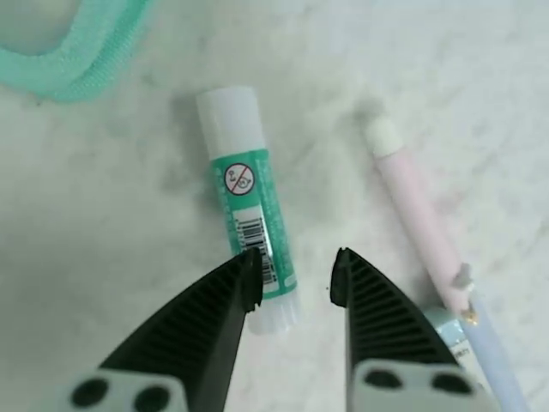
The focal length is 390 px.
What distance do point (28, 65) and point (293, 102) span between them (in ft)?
0.32

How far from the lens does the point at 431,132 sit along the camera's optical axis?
0.16m

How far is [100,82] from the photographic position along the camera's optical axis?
0.15 metres

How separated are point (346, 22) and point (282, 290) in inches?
4.21

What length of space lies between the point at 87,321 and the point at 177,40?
0.12 meters

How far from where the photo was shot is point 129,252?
0.504 ft

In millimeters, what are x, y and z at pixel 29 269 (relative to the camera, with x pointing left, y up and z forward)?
(92, -26, 150)

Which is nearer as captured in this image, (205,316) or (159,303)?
(205,316)

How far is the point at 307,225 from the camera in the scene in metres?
0.16

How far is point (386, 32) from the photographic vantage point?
0.15m

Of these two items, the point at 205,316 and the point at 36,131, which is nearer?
the point at 205,316

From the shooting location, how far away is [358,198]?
157 mm

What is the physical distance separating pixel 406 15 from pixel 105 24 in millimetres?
115

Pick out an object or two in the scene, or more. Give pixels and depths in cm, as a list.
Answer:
- green-and-white glue stick (248, 227): 14.1 cm
- pale blue pen (496, 356): 15.5 cm
- pink pen (420, 210): 15.4 cm

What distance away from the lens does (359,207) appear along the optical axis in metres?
0.16

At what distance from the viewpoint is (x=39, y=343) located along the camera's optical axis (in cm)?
15.3

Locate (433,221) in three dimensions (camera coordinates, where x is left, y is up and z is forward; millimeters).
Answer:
(-65, -8, 156)
